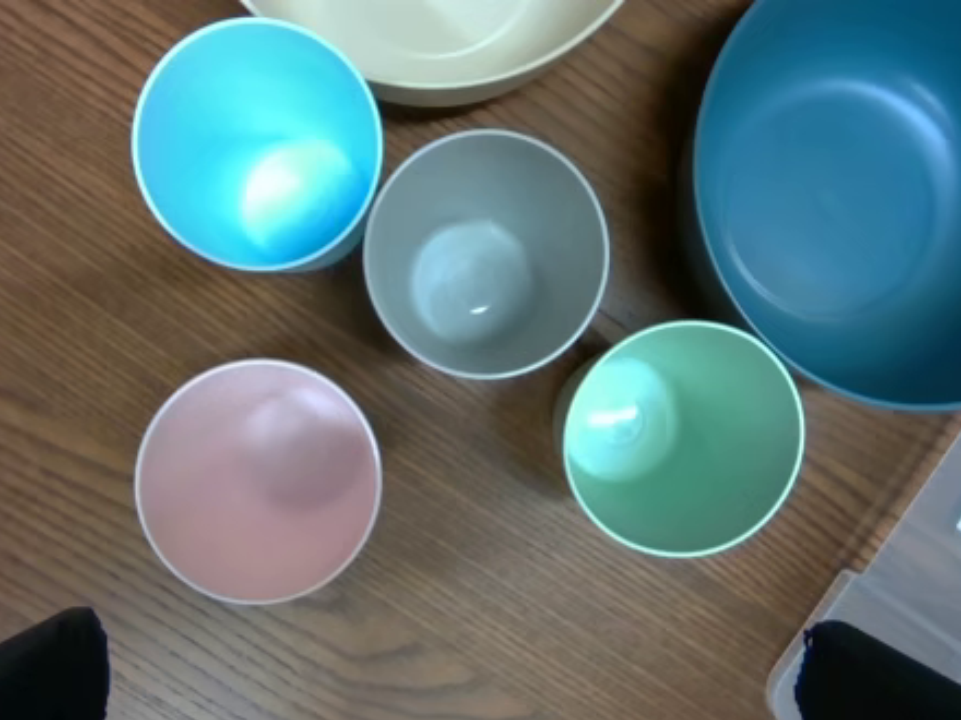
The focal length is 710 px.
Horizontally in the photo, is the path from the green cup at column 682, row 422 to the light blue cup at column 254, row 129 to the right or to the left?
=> left
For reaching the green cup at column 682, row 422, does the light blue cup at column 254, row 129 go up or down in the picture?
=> down
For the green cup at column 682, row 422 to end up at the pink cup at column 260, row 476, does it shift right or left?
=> left
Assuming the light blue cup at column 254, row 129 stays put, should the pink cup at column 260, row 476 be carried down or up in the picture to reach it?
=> up
